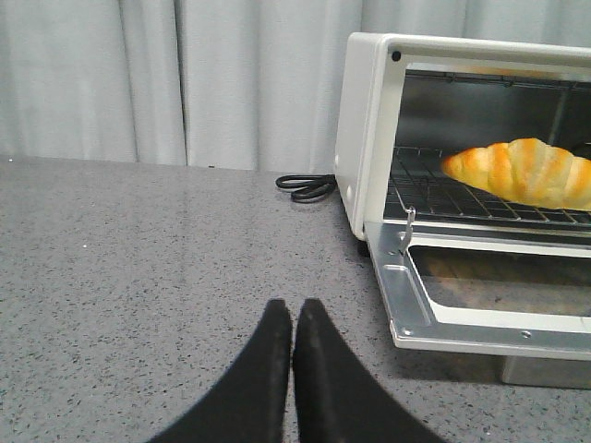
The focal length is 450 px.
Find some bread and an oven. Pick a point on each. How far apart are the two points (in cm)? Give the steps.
Bread: pixel (526, 171), depth ≈ 36.9 cm
Oven: pixel (483, 272), depth ≈ 42.8 cm
Difference in the image plane ≈ 9.1 cm
Depth difference = 42.8 − 36.9 = 5.9 cm
Distance = √(difference in the image plane² + depth difference²) = √(9.1² + 5.9²) = 10.8 cm
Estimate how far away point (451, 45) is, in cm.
35.5
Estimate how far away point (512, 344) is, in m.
0.275
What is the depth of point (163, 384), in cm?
27.5
